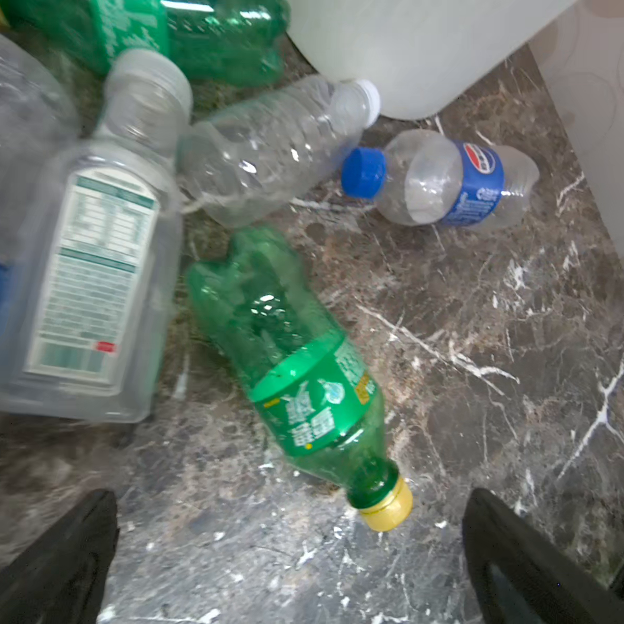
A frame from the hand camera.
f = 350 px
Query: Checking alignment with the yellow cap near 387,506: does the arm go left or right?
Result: right
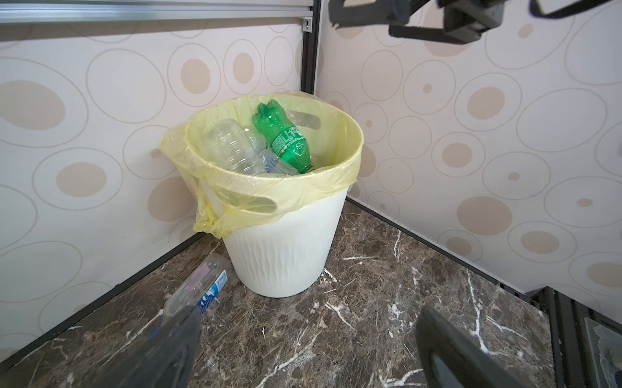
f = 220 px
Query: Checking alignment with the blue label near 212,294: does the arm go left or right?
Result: left
